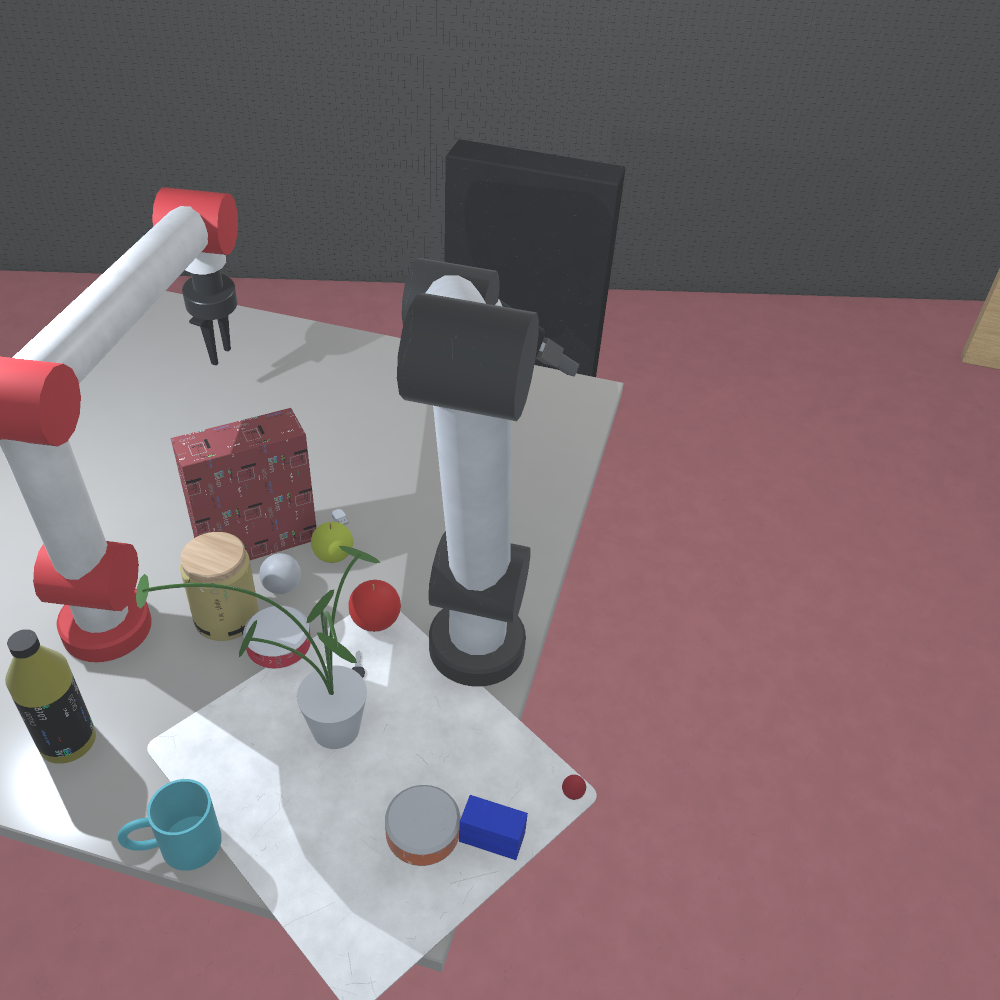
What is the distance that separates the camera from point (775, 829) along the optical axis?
6.643 feet

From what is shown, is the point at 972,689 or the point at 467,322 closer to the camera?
the point at 467,322

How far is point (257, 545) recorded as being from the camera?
1412 mm

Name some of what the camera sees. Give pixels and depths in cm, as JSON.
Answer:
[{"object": "ball", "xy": [574, 787], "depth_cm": 115.2}, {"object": "can", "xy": [422, 825], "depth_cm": 109.9}]

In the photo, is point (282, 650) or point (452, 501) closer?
point (452, 501)

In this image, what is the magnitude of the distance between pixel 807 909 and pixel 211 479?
141.3 cm

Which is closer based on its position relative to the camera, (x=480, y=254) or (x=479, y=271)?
(x=479, y=271)

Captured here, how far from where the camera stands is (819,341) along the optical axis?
3.35m

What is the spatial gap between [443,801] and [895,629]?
5.491 ft

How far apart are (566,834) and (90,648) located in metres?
1.10

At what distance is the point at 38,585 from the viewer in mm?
1208

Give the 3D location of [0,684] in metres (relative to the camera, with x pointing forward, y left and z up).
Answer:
(1.252, 0.636, -0.235)

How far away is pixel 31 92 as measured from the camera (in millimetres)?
3008

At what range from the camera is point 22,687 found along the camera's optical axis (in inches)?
42.48

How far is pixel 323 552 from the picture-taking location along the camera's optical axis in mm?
1396

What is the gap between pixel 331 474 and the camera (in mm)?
1568

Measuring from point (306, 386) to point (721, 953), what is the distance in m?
1.29

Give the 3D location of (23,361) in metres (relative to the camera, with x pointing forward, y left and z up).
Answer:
(1.025, 0.497, 0.144)
